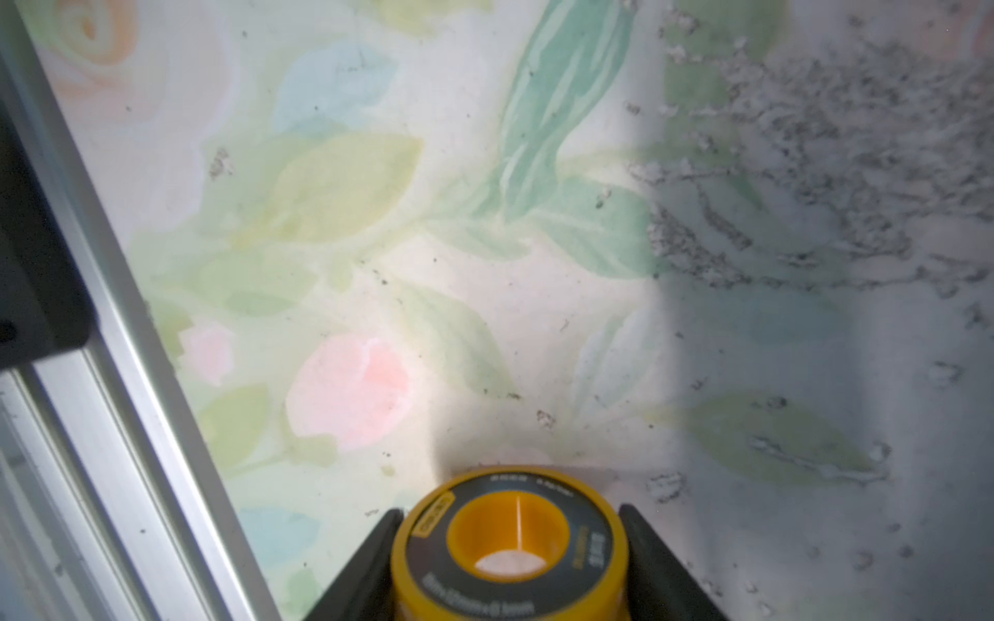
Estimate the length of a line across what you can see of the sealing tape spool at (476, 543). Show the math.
Real size ≈ 5.2 cm
Edge pixels: (393, 543), (627, 543)
Size in pixels = 627 - 393 = 234 px
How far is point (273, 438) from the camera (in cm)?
11.5
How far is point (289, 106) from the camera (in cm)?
9.5
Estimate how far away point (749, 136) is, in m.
0.09
